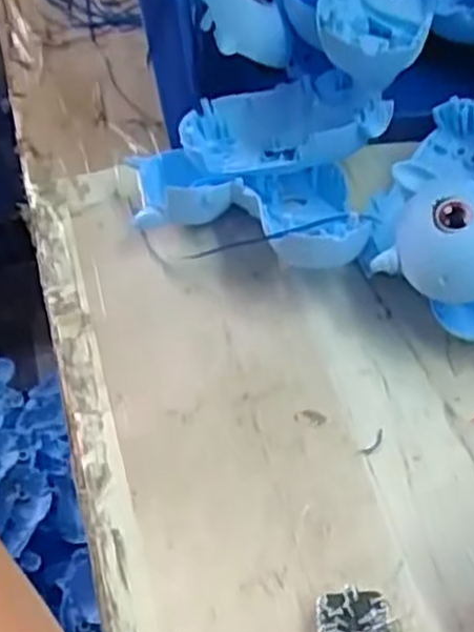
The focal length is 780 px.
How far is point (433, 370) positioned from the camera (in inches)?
16.45

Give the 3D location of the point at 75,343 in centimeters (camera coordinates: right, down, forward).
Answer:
(-9.1, 1.7, 45.4)

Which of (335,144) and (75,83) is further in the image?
(75,83)

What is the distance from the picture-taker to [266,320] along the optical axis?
17.97 inches

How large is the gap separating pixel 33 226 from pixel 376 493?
28.7 cm

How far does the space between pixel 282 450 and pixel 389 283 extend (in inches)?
4.86

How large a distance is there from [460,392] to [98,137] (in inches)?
12.95

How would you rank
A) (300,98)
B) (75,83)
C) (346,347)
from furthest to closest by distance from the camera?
(75,83) → (300,98) → (346,347)

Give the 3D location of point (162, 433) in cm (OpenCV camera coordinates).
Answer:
(-3.9, 6.2, 40.9)

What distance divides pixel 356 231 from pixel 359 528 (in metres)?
0.158

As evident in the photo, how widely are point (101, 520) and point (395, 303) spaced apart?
20.2 centimetres

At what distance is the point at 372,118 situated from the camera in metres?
0.468

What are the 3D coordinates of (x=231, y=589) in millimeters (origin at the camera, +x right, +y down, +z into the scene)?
(-2, 126, 349)

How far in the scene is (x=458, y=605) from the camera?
335 mm

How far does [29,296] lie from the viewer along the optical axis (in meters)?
1.348

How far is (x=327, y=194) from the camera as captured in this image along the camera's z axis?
510 millimetres

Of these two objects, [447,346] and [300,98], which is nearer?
[447,346]

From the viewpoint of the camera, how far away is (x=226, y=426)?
40.9 cm

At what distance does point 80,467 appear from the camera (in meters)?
0.401

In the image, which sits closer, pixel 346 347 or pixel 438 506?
pixel 438 506

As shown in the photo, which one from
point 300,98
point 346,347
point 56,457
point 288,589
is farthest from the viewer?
point 56,457

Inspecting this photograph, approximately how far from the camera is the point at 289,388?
0.419m

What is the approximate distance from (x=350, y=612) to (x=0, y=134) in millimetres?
975
